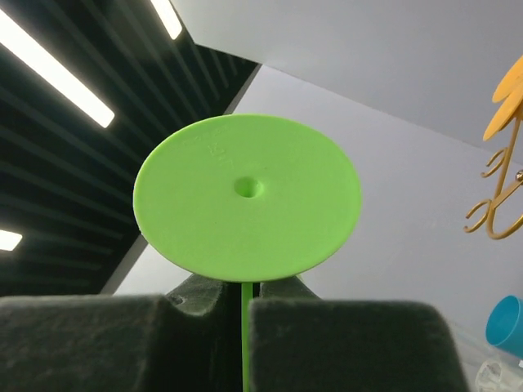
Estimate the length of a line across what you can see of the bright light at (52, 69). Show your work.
Real size ≈ 14.2 cm
Endpoints: (44, 78), (59, 62)
Size in the image = sqrt((59 - 44)^2 + (78 - 62)^2) = 22 px
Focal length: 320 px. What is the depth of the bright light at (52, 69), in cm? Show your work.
Distance = focal length * real size / size in the image = 320 * 14.2 / 22 = 206.5 cm
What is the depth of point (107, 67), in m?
2.50
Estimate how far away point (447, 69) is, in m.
0.68
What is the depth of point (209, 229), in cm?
9.2
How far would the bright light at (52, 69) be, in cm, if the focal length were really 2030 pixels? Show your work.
Distance = focal length * real size / size in the image = 2030 * 14.2 / 22 = 1310.3 cm
